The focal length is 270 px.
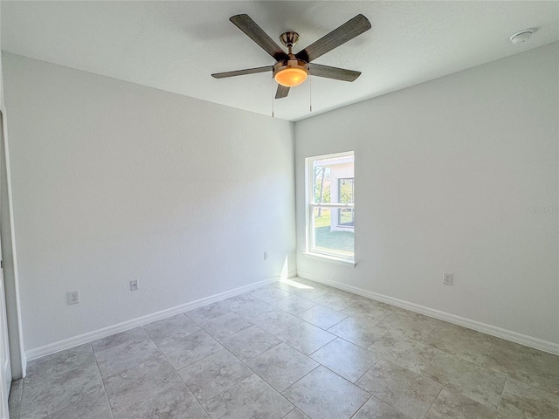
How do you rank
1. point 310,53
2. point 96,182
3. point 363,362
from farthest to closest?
1. point 96,182
2. point 363,362
3. point 310,53

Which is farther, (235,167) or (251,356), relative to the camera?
(235,167)

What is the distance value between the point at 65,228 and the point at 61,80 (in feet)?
4.16

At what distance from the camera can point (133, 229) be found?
2.67 meters

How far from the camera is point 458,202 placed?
101 inches

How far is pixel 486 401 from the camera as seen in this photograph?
1646 millimetres

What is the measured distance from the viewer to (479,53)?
219 cm

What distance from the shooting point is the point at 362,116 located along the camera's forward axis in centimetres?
326

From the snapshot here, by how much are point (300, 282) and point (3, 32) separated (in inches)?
151

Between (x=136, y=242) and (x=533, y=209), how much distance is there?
359 centimetres

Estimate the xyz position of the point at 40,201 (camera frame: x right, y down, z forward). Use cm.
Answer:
(-198, -7, 220)

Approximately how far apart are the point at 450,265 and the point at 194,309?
9.17 ft

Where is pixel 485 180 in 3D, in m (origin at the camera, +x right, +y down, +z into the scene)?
(1.86, -0.26, 2.40)

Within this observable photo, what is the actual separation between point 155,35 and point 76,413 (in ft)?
8.33

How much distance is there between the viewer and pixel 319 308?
302 centimetres

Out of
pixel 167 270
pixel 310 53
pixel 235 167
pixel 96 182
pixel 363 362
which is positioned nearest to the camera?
pixel 310 53

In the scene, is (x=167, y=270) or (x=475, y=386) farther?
(x=167, y=270)

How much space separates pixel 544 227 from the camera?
2.14 meters

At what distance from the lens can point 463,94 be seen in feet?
8.17

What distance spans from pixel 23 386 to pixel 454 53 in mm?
4115

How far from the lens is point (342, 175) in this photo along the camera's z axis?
3680 mm

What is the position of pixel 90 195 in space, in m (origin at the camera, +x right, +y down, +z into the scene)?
(-1.73, -0.12, 2.43)

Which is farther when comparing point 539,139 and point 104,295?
point 104,295
